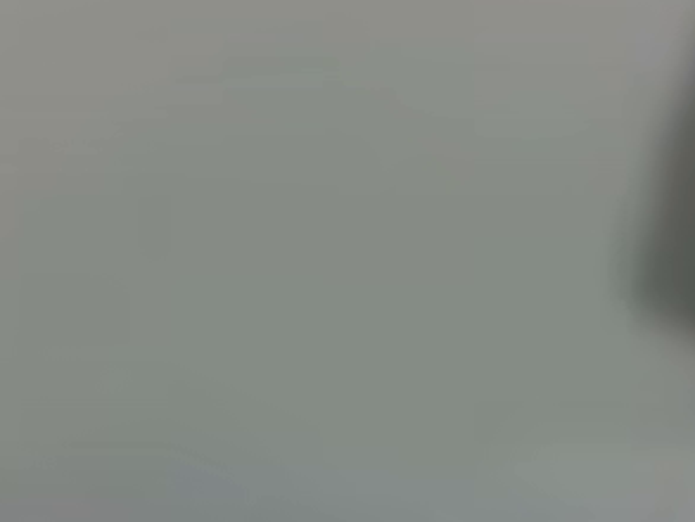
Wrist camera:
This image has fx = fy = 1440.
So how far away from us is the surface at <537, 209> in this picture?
About 16.3 in
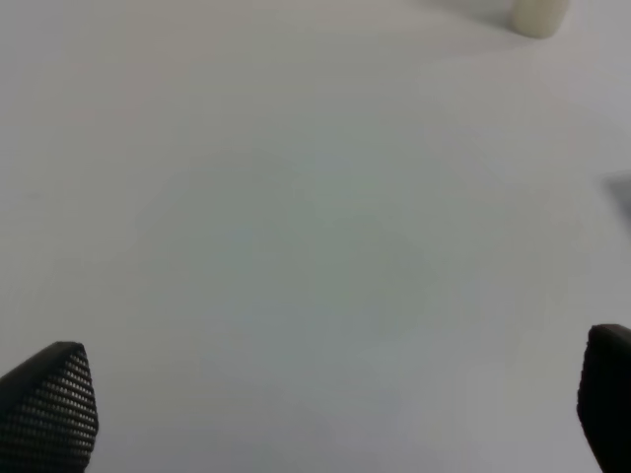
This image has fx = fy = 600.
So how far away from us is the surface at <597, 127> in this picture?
About 19.5 in
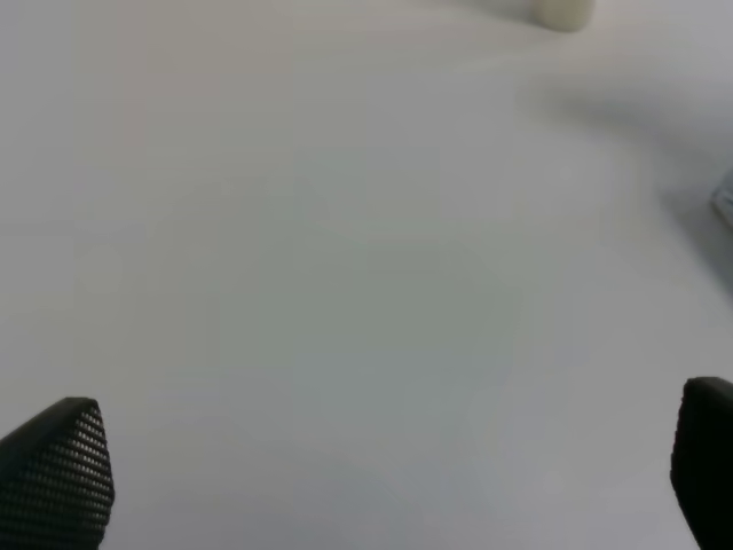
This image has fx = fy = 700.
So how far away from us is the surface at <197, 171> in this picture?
About 18.4 in
